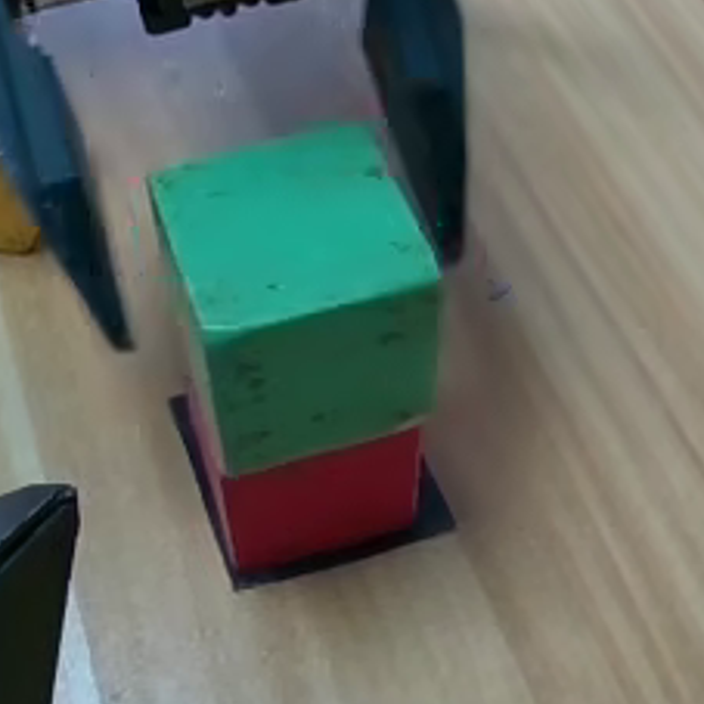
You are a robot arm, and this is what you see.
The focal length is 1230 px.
<question>In the image, should the green block at (x=308, y=274) move up or down to reach the red block at (x=327, y=503)?</question>
<answer>Down.</answer>
<question>From this view, does the green block at (x=308, y=274) appear wider than 2 centimeters?</question>
<answer>Yes.</answer>
